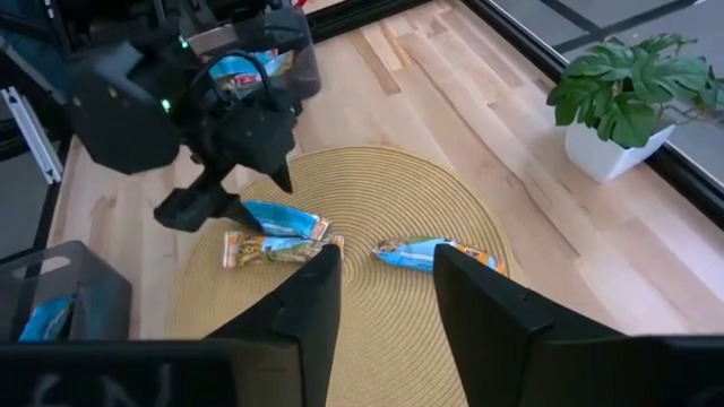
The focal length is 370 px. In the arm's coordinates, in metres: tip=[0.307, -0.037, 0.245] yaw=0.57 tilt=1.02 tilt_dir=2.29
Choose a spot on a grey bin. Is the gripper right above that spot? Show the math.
Grey bin: at (86, 278)
Where the gripper would land: (443, 398)
Error right in the image ≈ -0.334 m
Error up in the image ≈ 0.103 m
Image right, in the arm's axes = (cos(yaw), sin(yaw)) = (cos(0.57), sin(0.57)) = (0.842, 0.540)
Image up, in the arm's axes = (-sin(yaw), cos(yaw)) = (-0.540, 0.842)
Move = error right × image right + error up × image up = -0.334 × (0.842, 0.540) + 0.103 × (-0.540, 0.842) = (-0.337, -0.094) m
New position = tip + move = (0.307, -0.037) + (-0.337, -0.094) = (-0.030, -0.131) m
Length of the move = √((-0.337)² + (-0.094)²) = 0.350 m
Lined up (within 0.02 m)? 0.350 ≥ 0.02, so no
